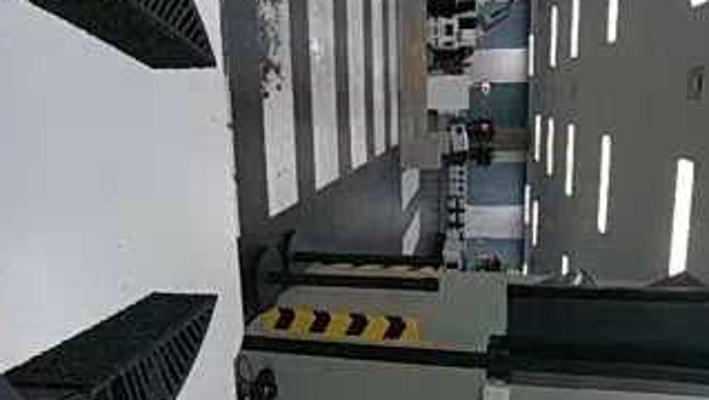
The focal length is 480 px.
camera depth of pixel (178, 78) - 0.53 meters.
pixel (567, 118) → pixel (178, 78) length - 8.95 meters.
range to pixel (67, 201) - 0.40 meters.
